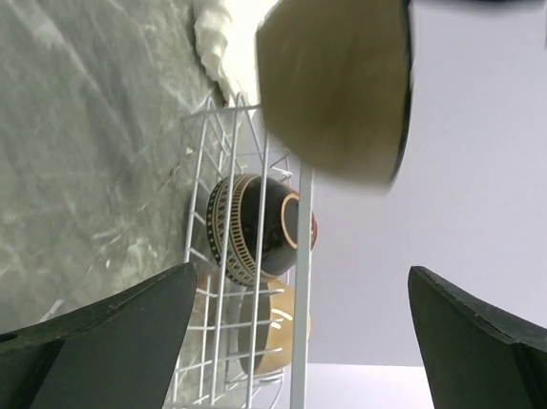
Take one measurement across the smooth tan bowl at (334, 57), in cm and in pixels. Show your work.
True size ≈ 6.3 cm
Edge pixels: (261, 94), (410, 94)
Size in the image = 410 − 261 = 149 px
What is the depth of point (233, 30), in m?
0.38
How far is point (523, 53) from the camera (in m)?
0.57
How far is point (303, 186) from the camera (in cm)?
29.0
